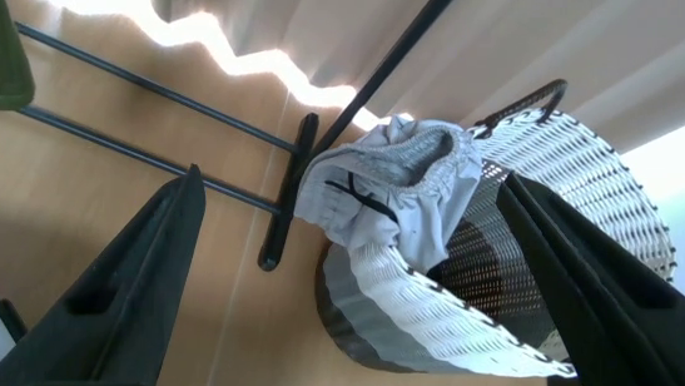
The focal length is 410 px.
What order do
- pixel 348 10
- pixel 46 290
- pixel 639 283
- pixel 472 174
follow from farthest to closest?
pixel 348 10 → pixel 46 290 → pixel 472 174 → pixel 639 283

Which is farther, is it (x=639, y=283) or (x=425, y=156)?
(x=425, y=156)

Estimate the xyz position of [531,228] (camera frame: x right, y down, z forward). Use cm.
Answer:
(7.2, 1.4, 15.6)

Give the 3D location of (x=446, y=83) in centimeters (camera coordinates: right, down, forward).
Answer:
(24.6, -25.9, 97.9)

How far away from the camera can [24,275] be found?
23.22 inches

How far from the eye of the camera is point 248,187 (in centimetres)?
80.7

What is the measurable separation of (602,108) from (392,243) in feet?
2.83

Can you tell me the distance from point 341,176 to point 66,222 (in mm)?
494

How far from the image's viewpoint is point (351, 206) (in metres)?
0.45

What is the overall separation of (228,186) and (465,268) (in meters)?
0.54

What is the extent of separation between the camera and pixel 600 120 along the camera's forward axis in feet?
3.44

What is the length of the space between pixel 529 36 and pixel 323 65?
1.416ft

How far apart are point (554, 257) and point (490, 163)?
647 millimetres

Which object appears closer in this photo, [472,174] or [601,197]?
[472,174]

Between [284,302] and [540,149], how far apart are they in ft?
1.75

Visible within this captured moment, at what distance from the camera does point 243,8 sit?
811mm

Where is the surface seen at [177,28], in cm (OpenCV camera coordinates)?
(-34.5, -34.3, 83.6)

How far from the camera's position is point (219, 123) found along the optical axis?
814 millimetres

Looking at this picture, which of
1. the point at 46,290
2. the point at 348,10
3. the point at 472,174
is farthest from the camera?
the point at 348,10

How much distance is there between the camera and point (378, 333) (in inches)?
23.80

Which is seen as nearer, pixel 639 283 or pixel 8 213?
pixel 639 283

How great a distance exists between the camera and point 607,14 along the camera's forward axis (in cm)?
78.9

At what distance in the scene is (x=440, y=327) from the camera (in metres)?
0.45
